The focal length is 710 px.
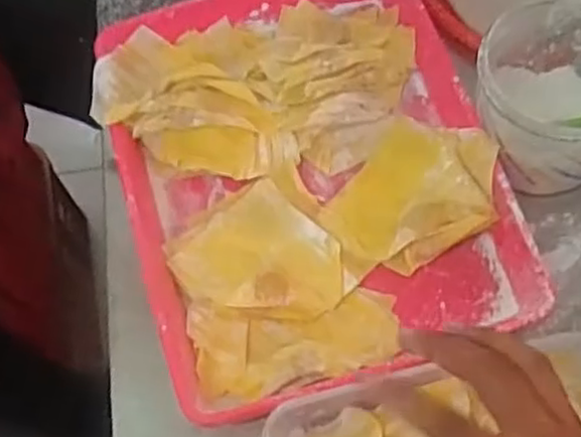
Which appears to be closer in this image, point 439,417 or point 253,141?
point 439,417

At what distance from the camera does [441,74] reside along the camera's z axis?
0.591 metres

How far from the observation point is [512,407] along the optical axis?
0.329m

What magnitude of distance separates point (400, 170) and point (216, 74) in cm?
17.2

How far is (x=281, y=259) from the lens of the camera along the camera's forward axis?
560mm

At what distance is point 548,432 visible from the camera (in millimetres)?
321

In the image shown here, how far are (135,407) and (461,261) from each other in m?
0.280

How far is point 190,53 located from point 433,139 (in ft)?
0.767

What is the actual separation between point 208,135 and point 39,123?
3.122ft

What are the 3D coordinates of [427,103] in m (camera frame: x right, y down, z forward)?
(0.120, -0.100, 0.625)

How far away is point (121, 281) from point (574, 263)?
1.204 feet

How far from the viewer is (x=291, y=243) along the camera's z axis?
57.2cm

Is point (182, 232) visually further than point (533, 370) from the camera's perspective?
Yes

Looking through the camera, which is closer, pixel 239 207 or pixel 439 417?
pixel 439 417

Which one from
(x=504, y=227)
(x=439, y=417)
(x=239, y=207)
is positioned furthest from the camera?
(x=239, y=207)

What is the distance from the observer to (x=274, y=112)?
60.1cm

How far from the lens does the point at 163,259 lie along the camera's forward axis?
21.81 inches

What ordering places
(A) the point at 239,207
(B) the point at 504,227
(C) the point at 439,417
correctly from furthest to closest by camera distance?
(A) the point at 239,207
(B) the point at 504,227
(C) the point at 439,417

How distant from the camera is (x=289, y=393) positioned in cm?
49.2

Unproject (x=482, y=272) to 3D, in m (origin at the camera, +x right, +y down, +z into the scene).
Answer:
(0.151, 0.042, 0.552)

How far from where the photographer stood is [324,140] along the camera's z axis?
616 mm

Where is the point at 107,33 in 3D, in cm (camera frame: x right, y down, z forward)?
(-15.8, -15.9, 63.0)

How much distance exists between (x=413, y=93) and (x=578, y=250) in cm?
19.5
